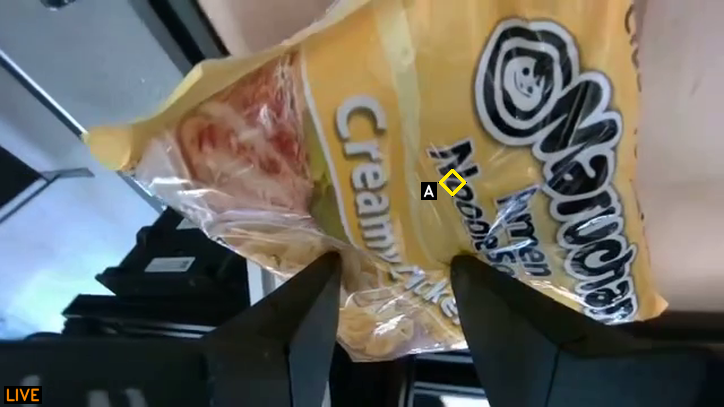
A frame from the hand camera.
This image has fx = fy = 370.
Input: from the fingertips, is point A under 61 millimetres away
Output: Yes
